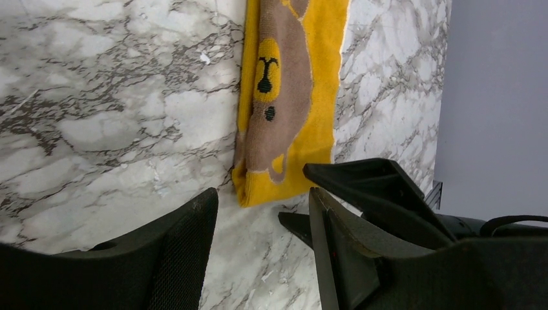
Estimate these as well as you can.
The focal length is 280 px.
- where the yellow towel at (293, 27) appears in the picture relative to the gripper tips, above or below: above
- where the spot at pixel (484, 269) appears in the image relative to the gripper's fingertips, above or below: below
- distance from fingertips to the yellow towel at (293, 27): 15.8 centimetres
